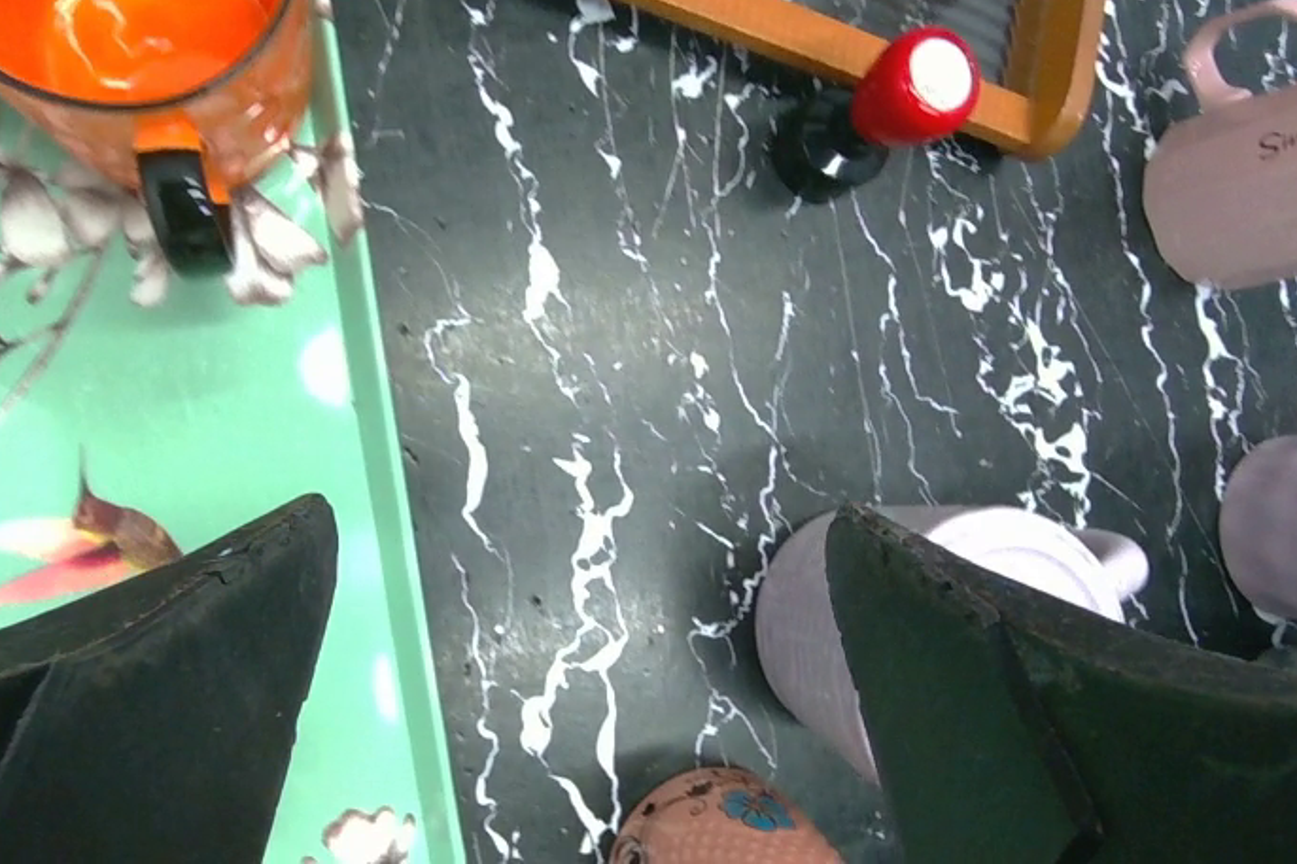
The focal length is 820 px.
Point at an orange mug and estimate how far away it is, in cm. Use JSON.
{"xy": [142, 50], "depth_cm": 24.9}
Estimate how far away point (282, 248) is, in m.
0.272
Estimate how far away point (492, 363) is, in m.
0.294
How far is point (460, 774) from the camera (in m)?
0.288
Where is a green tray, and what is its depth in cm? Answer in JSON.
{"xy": [197, 405], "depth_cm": 26.4}
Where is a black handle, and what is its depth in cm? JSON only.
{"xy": [186, 216], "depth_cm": 20.0}
